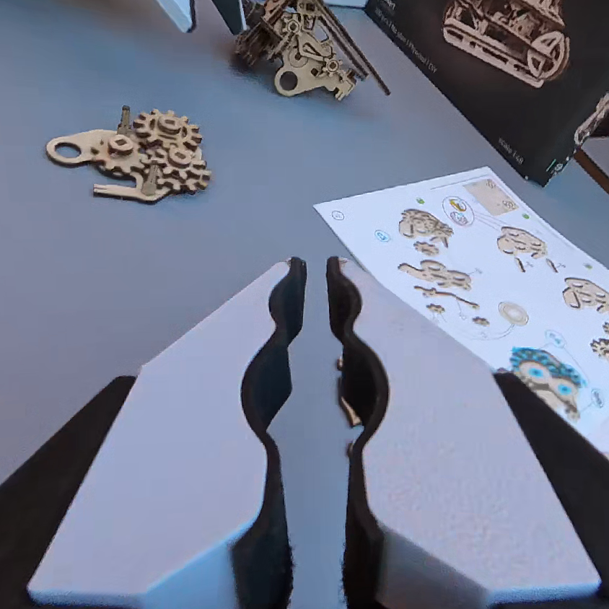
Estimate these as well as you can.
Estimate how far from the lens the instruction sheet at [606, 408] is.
0.251 m

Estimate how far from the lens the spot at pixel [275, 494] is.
0.076 m

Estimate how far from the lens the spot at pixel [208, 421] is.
0.087 m

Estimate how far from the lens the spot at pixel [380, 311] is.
0.111 m

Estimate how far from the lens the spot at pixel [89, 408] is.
0.090 m

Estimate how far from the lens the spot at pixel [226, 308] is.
0.113 m

